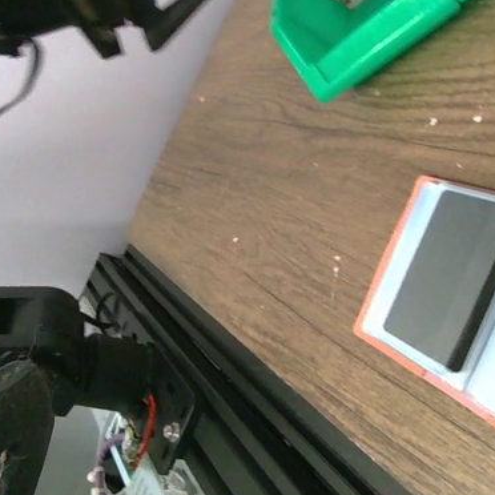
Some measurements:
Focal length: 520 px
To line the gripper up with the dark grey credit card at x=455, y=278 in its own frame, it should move 0.085 m right and 0.073 m down.
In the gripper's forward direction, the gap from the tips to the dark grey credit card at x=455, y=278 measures 0.155 m.
